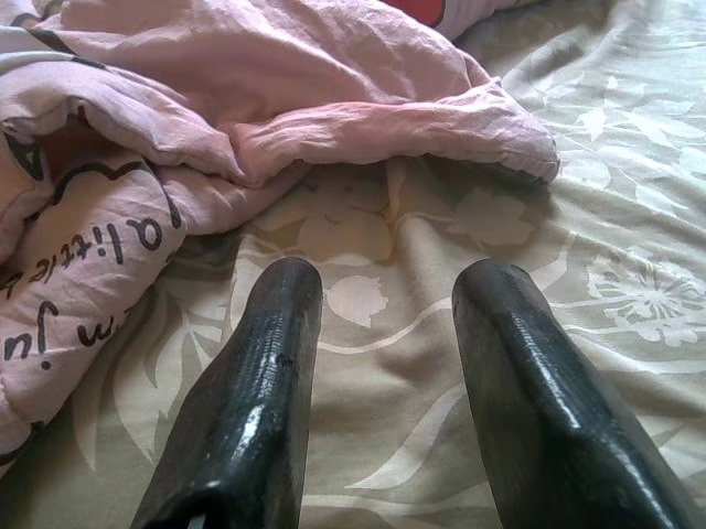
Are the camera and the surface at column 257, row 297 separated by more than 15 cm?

no

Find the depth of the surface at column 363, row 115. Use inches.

approximately 8.8 in

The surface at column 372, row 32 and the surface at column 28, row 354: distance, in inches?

approximately 8.8 in

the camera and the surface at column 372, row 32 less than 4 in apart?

no

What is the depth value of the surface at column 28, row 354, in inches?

approximately 6.6 in

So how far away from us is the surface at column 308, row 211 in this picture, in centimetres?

approximately 23.9 cm

